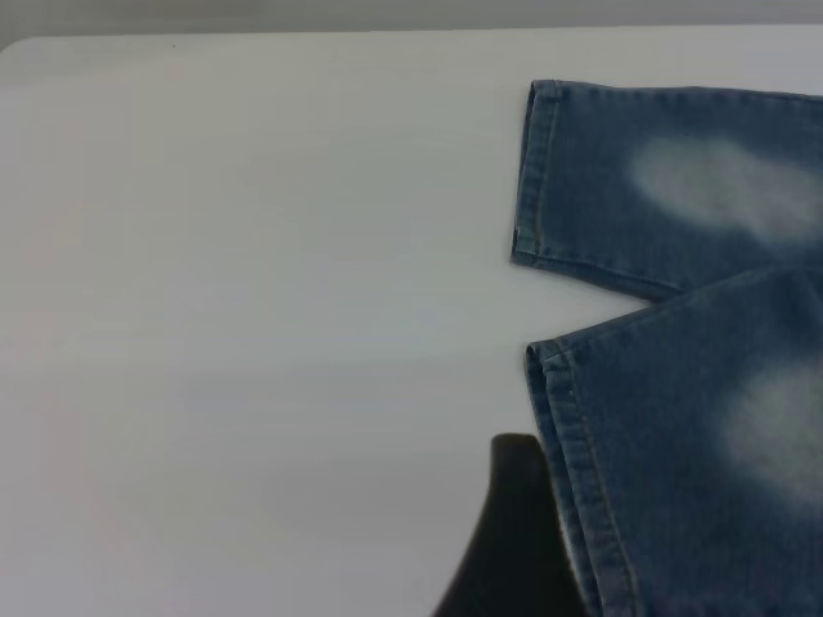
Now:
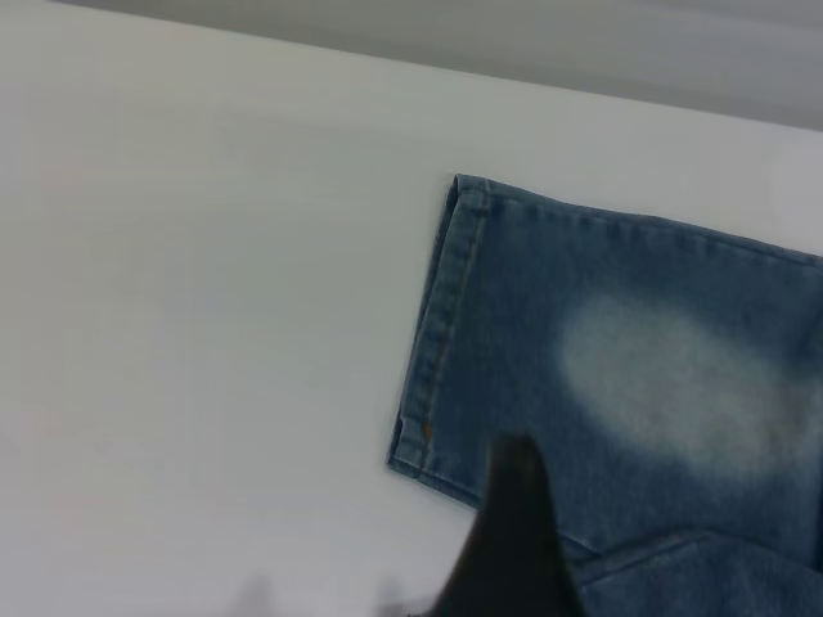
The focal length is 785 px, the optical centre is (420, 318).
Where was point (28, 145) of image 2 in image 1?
[233, 104]
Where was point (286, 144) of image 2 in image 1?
[403, 82]
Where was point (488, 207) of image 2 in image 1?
[559, 95]
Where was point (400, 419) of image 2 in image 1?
[516, 229]
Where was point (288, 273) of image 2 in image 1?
[418, 153]
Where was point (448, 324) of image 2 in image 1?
[541, 172]
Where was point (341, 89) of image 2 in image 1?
[437, 46]
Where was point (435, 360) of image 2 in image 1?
[535, 191]
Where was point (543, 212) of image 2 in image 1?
[603, 92]
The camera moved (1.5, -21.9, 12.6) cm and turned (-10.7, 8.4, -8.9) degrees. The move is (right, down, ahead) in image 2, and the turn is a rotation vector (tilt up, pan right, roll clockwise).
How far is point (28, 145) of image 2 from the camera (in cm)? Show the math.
Same point in image 1: (233, 104)
Lens distortion: small
With the camera's turn undone = (233, 104) rotated by (10.7, -8.4, 8.9) degrees = (139, -119)
Shift in y = -119 - 145 = -264 px
Pixels from centre = -119 - 318 = -437 px
Depth = (focal length * move down - pixels from centre * move ahead) / shift = (785 * (-21.9) - (-437) * 12.6) / (-264) = (-17191.5 - (-5506.2)) / (-264) = -11685.3 / (-264) = 44.3 cm
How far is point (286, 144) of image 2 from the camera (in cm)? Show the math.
Same point in image 1: (403, 82)
Lens distortion: small
With the camera's turn undone = (403, 82) rotated by (10.7, -8.4, 8.9) degrees = (333, -102)
Shift in y = -102 - 144 = -246 px
Pixels from centre = -102 - 318 = -420 px
Depth = (focal length * move down - pixels from centre * move ahead) / shift = (785 * (-21.9) - (-420) * 12.6) / (-246) = (-17191.5 - (-5292)) / (-246) = -11899.5 / (-246) = 48.4 cm
